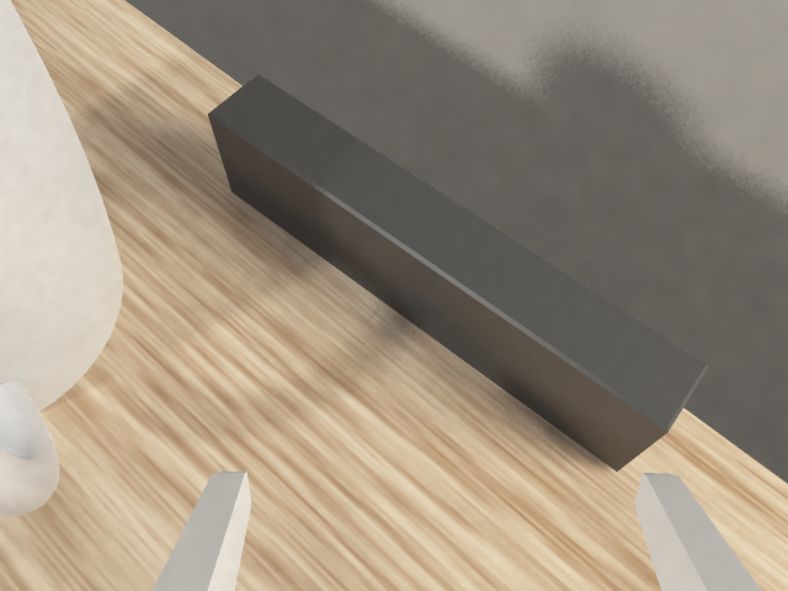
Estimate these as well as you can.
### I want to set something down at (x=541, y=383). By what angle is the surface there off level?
90 deg.

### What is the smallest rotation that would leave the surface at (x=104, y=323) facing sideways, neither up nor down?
10 deg.

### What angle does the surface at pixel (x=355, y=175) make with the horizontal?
0 deg.

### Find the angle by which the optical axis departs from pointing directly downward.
28 deg.

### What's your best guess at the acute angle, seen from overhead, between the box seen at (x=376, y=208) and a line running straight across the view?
39 deg.

